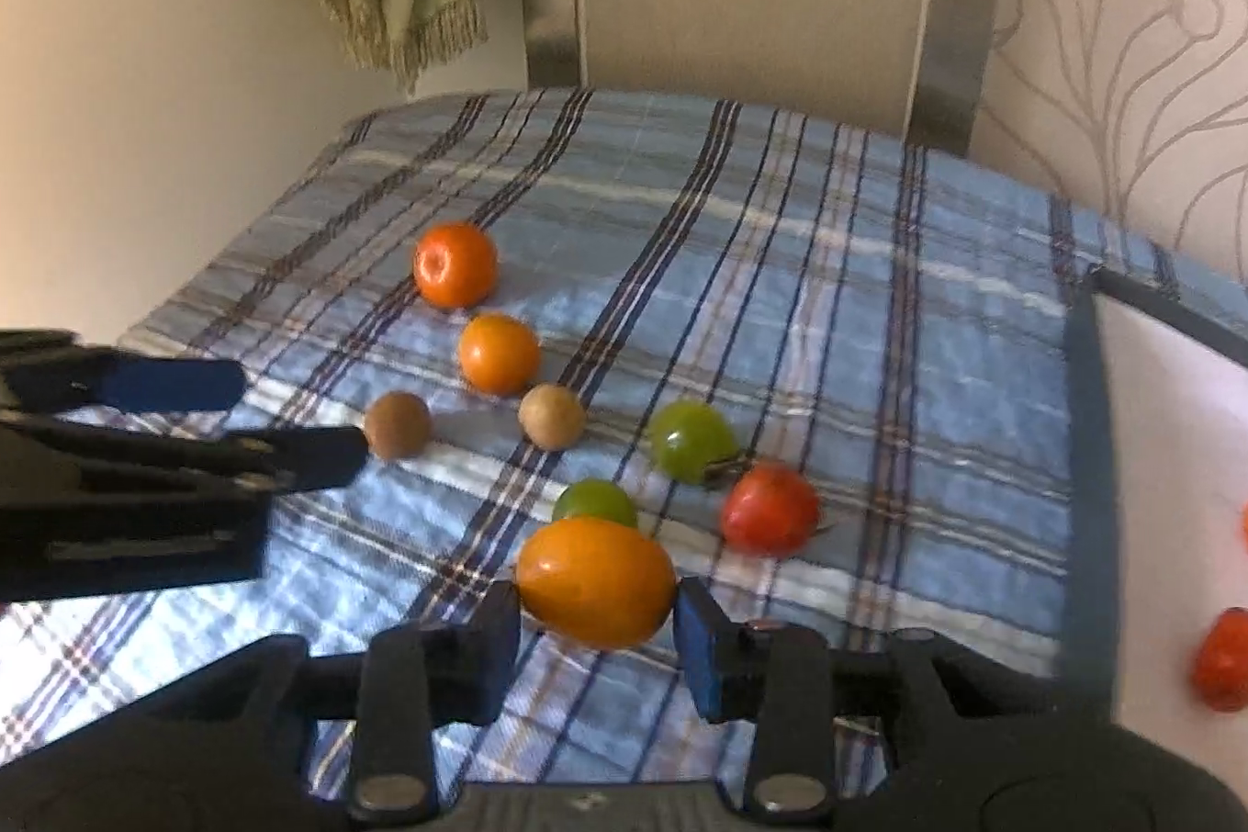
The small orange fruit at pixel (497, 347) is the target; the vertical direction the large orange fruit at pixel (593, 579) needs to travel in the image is up.
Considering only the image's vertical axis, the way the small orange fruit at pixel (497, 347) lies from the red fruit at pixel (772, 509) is up.
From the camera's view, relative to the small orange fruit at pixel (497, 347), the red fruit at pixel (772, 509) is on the right.
